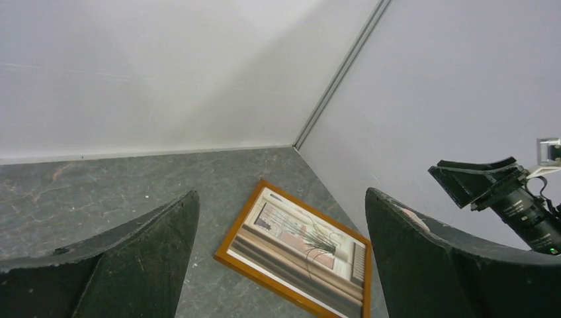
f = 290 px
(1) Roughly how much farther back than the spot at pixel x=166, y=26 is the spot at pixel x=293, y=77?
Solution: 330 millimeters, approximately.
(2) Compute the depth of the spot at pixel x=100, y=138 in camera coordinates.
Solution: Depth: 756 millimeters.
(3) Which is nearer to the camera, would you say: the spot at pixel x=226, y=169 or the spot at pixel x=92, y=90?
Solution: It's the spot at pixel x=92, y=90.
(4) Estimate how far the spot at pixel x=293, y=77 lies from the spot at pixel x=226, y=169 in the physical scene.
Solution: Straight line: 385 millimeters.
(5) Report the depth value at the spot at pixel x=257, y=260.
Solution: 740 millimeters.
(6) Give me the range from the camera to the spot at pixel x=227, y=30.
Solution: The depth is 737 millimeters.
